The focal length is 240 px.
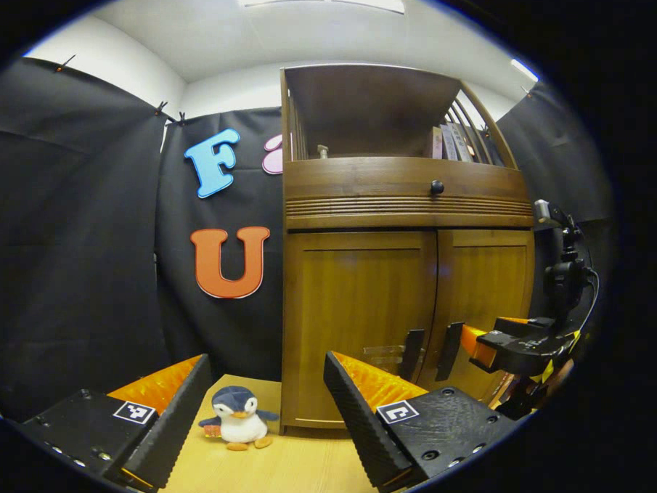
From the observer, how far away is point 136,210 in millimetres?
582

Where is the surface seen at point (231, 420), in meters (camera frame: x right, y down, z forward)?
(-0.164, 0.395, 0.306)

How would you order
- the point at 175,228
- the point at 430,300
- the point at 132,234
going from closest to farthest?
the point at 430,300, the point at 132,234, the point at 175,228

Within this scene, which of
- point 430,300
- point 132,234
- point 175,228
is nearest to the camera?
point 430,300

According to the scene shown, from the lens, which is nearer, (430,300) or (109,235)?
(430,300)

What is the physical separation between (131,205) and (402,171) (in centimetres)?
80.7

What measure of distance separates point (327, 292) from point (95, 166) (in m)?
0.783

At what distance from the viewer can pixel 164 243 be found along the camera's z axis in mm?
722

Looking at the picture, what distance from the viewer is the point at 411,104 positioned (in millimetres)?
624

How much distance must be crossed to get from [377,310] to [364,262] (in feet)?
0.311

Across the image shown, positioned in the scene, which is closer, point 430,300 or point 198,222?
point 430,300

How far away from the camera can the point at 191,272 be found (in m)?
0.758

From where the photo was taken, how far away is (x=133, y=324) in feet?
1.691

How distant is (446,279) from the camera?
37.9 centimetres

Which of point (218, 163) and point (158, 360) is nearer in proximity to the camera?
point (158, 360)

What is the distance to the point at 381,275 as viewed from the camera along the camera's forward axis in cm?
38.0

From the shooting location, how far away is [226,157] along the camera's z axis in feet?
2.693

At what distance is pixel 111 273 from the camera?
1.525 ft

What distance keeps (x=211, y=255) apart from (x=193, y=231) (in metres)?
0.134

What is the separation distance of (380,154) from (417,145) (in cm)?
15.9

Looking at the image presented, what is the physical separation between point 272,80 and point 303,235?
4.328 ft

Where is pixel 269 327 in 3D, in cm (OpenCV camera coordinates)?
(-20.9, 34.7, 79.9)

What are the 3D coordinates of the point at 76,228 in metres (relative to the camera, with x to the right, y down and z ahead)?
(-0.670, -0.070, 0.346)
